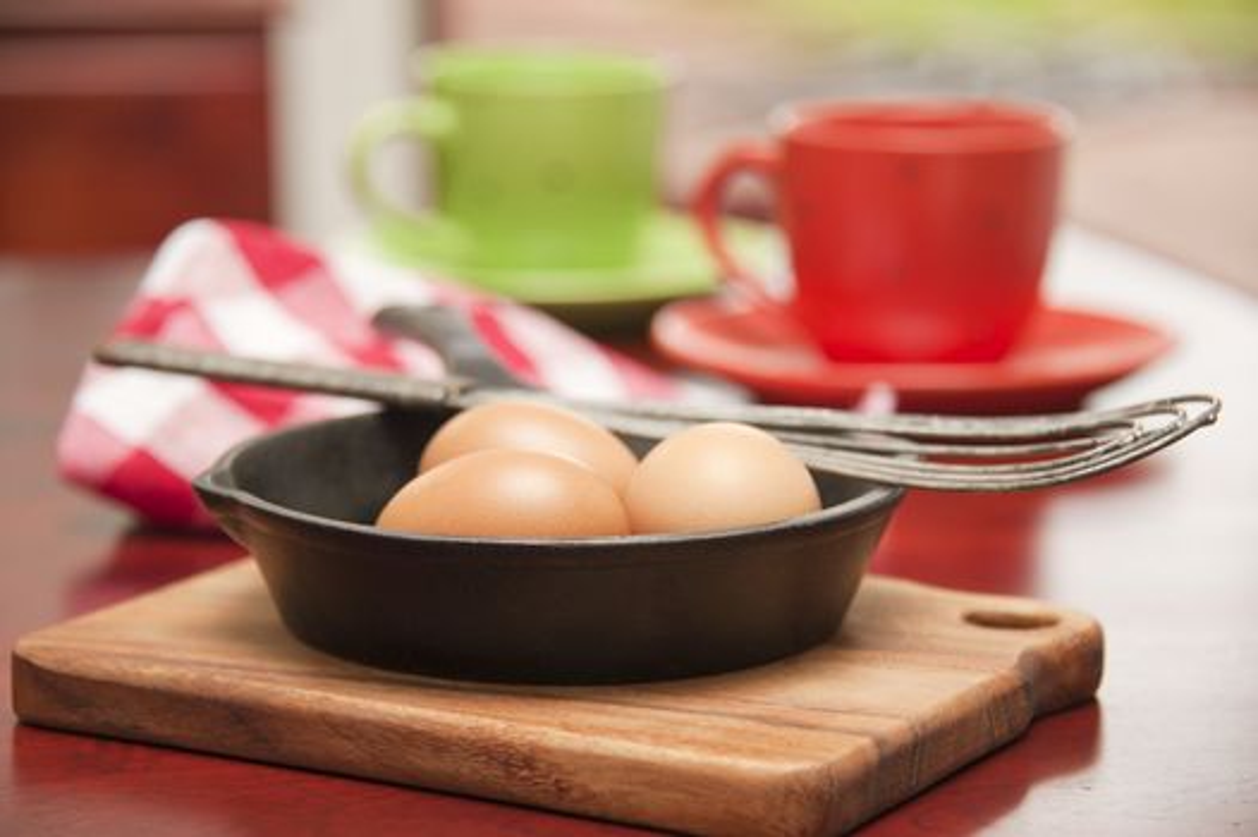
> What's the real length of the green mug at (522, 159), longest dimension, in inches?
The real-world length of the green mug at (522, 159) comes to approximately 4.0 in.
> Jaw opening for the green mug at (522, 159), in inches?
The breadth of the green mug at (522, 159) is about 2.8 in.
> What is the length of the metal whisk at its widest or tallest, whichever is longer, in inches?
Along its longest axis, the metal whisk measures 9.8 in.
